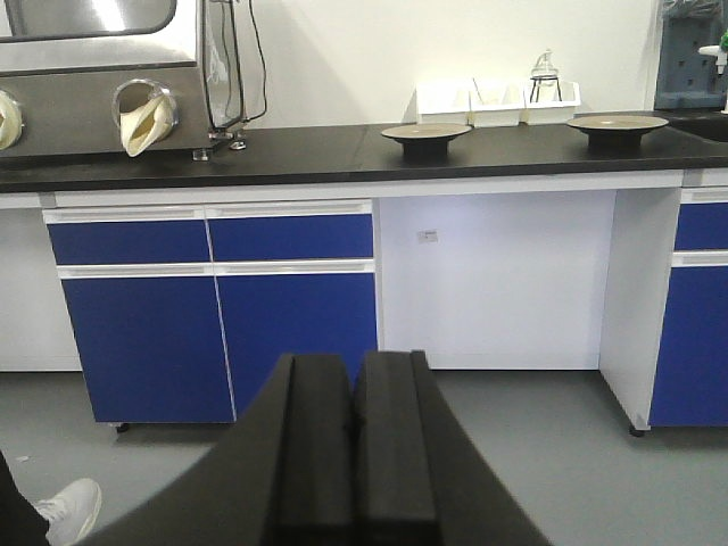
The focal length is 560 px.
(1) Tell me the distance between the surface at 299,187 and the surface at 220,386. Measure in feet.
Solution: 1.9
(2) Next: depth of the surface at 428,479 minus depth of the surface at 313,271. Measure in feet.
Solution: -4.1
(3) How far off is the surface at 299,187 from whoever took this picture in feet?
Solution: 4.1
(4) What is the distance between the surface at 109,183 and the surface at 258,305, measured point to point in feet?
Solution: 1.4
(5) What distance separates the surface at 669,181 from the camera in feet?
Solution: 3.9
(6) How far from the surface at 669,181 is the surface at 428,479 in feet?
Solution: 4.3
